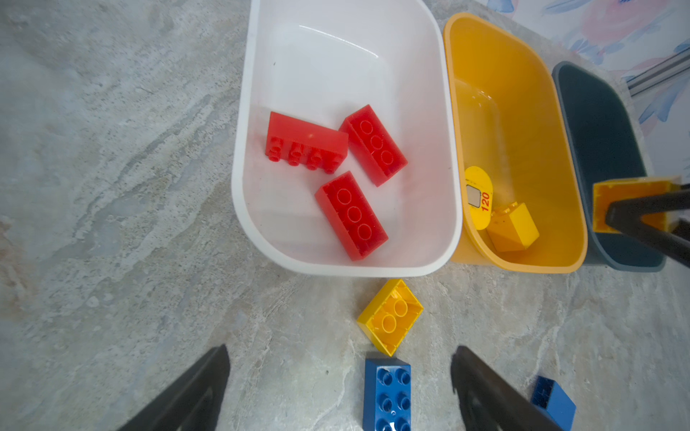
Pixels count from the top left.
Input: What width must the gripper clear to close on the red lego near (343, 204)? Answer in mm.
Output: 35 mm
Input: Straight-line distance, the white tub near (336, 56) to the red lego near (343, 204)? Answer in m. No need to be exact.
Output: 0.16 m
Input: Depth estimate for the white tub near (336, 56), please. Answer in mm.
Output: 252 mm
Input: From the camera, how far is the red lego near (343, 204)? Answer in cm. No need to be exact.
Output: 20 cm
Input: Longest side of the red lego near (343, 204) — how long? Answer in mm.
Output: 64 mm
